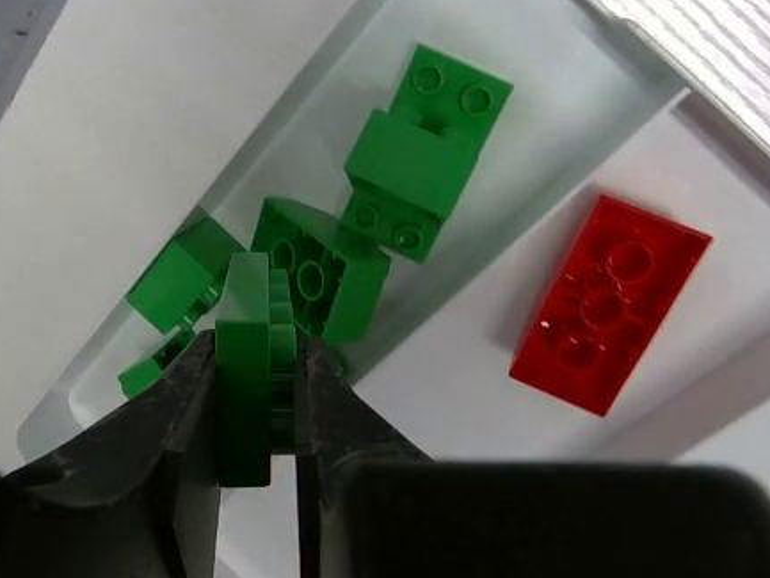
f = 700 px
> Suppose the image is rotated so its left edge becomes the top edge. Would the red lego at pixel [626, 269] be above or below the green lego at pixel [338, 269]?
below
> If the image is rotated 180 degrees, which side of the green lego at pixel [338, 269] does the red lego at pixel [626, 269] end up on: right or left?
left
